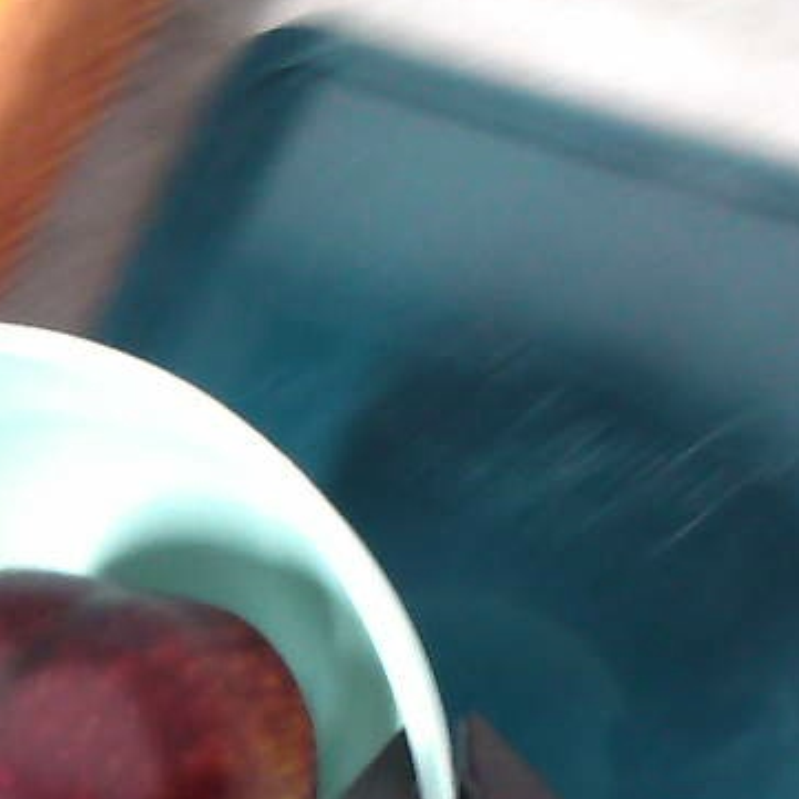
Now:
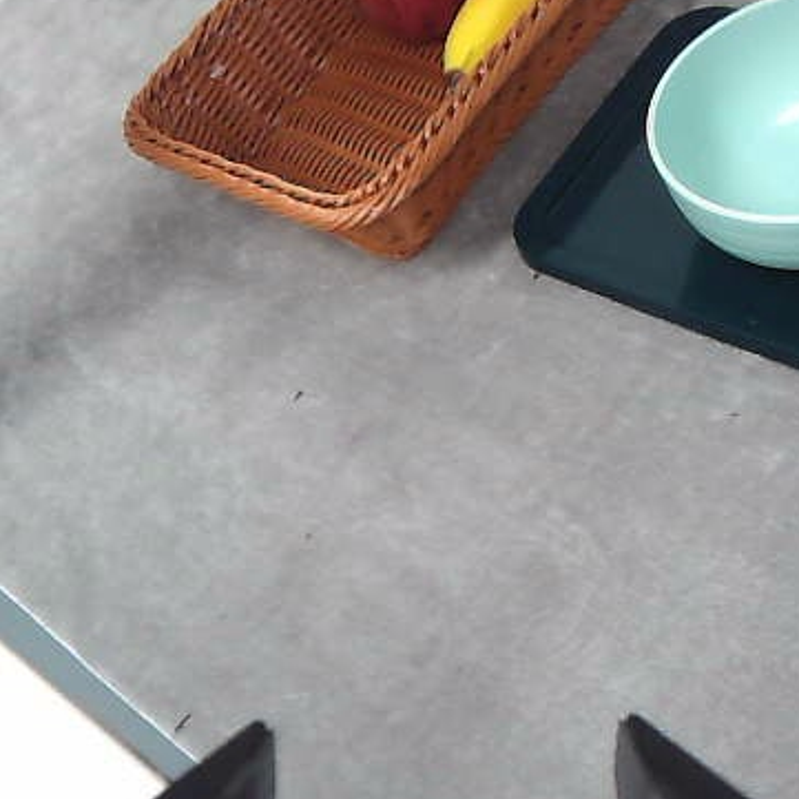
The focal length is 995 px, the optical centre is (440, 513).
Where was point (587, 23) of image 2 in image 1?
[90, 61]
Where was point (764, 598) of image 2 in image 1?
out of view
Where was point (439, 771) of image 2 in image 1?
out of view
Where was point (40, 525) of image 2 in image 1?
out of view
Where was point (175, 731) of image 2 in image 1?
out of view
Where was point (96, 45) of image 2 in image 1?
out of view
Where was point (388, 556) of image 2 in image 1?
out of view
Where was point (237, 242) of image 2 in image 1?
out of view
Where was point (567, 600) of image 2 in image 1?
out of view
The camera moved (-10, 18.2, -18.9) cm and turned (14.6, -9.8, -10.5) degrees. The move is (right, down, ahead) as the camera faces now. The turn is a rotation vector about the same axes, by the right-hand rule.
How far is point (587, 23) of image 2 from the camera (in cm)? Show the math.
Same point in image 1: (90, 61)
Lens distortion: small
Without the rotation = (90, 61) rotated by (-14.6, 9.8, 10.5) degrees = (347, 316)
Parallax in y = 316 − 23 = 293 px
Pixels from centre = 316 − 513 = -197 px
Depth = (focal length × move down − pixels from centre × move ahead) ÷ parallax = (995 × 18.2 − (-197) × (-18.9)) ÷ 293 = (18109 − 3723.3) ÷ 293 = 14385.7 ÷ 293 = 49.1 cm
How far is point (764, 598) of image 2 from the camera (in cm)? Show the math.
Same point in image 1: out of view, so can't triangulate
Depth ≈ 34.6 cm
